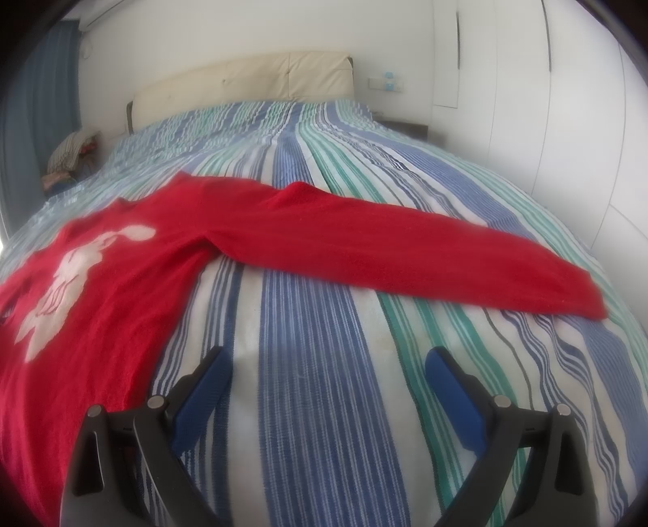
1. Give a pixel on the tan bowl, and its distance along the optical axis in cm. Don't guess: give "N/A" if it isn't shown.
N/A
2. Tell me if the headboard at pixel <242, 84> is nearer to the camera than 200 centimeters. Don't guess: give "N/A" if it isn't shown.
Yes.
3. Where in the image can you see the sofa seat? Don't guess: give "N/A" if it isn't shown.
N/A
